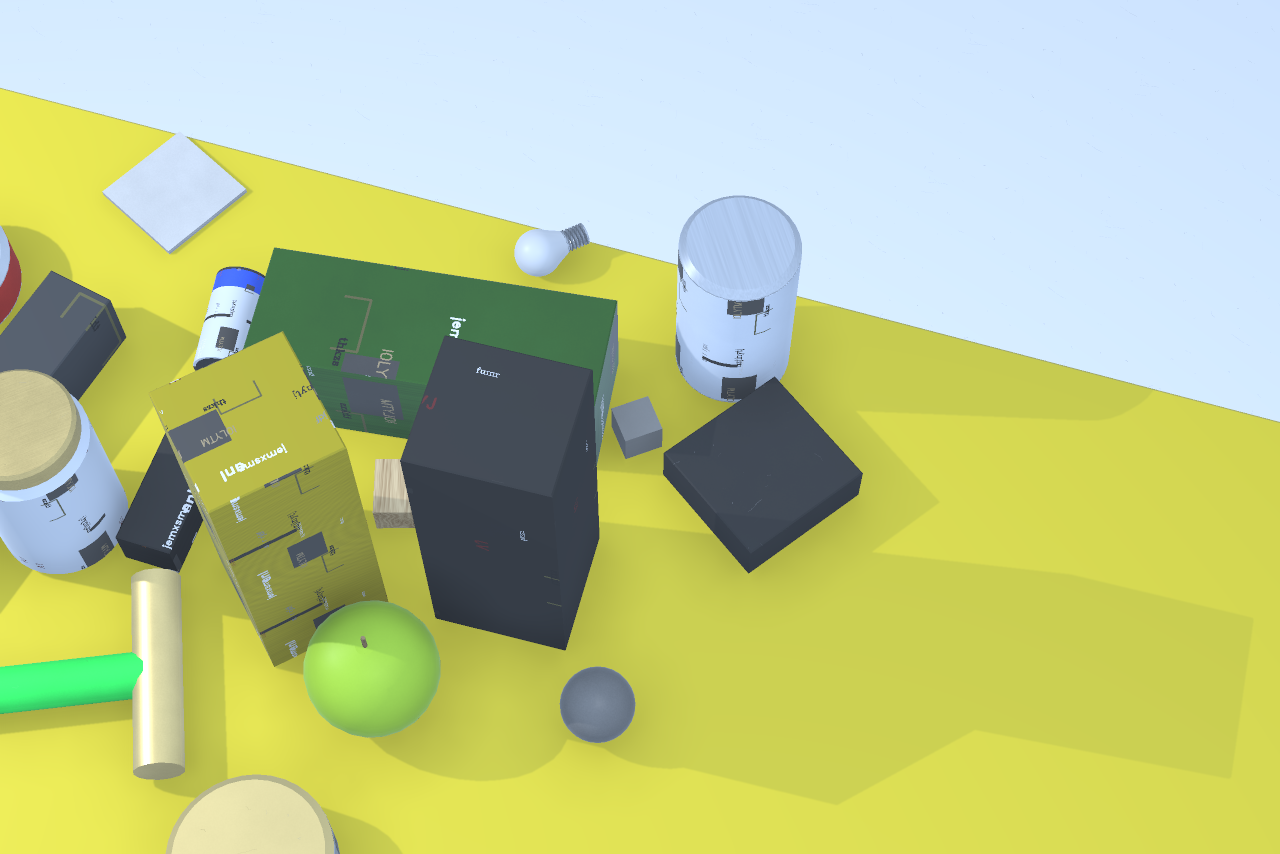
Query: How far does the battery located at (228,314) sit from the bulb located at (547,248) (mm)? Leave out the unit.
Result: 187
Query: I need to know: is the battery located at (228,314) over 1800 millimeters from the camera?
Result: No
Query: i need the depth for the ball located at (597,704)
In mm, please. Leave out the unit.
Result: 1095
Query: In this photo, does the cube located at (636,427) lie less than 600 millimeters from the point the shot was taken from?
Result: No
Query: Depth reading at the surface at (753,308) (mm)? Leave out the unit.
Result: 1123
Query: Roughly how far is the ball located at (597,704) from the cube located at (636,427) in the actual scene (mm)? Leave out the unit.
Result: 172
